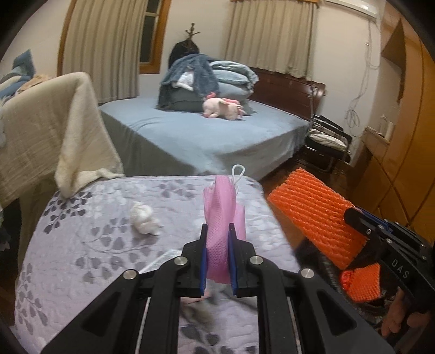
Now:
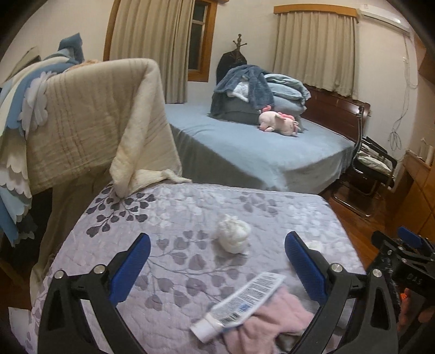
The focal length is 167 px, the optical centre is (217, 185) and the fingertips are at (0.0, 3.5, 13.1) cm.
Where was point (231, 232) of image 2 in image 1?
[136, 215]
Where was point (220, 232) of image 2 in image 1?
[131, 216]
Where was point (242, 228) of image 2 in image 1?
[144, 212]
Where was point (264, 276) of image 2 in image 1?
[169, 253]
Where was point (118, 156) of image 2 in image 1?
[60, 164]
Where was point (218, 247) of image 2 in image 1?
[134, 229]
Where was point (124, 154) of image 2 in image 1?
[63, 162]
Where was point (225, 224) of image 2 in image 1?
[133, 209]
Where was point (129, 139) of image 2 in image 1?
[66, 148]
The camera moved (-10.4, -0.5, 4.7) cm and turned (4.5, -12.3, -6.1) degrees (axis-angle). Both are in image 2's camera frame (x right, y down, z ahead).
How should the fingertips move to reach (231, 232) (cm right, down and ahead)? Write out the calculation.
Same point in image 1: (136, 215)
Lens distortion: too large to triangulate
Estimated depth ~ 22.5 cm
Right of the camera = (x - centre x) * depth / focal length = (231 - 217) * 22.5 / 167 = 1.9 cm
Down from the camera = (y - centre y) * depth / focal length = (232 - 185) * 22.5 / 167 = 6.3 cm
Offset = (right, down, depth) - fingertips = (1.9, 6.3, 22.5) - (0.0, 3.5, 13.1) = (1.9, 2.8, 9.4) cm
Between the fingers? no
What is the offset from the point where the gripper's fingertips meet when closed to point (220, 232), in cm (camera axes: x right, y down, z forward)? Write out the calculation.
Same point in image 1: (131, 216)
Lens distortion: too large to triangulate
Estimated depth ~ 24.3 cm
Right of the camera ~ 0.5 cm
Down from the camera ~ 7.0 cm
Offset = (right, down, depth) - fingertips = (0.5, 7.0, 24.3) - (0.0, 3.5, 13.1) = (0.5, 3.5, 11.2) cm
Between the fingers? no
